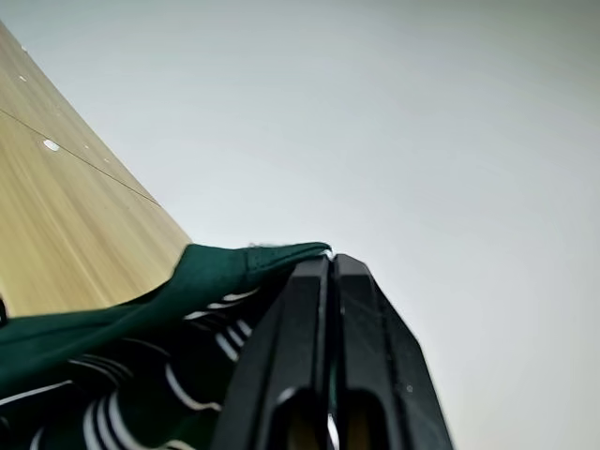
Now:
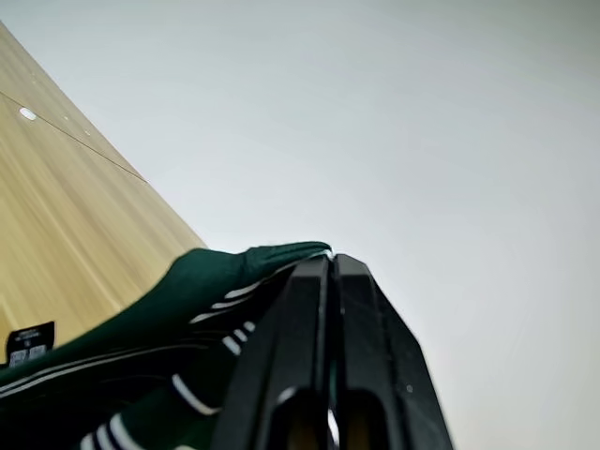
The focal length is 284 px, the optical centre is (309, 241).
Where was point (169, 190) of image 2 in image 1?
[175, 219]
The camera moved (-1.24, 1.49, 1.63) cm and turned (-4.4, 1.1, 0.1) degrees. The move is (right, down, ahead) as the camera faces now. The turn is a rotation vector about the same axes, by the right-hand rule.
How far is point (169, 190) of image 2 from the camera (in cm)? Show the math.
In image 1: (175, 219)
Lens distortion: small
Without the rotation = (175, 219) rotated by (4.4, -1.1, -0.1) degrees = (167, 197)
Parallax in y = 197 - 190 = 7 px, too small to triangulate
Depth by eye ≈ 74.9 cm
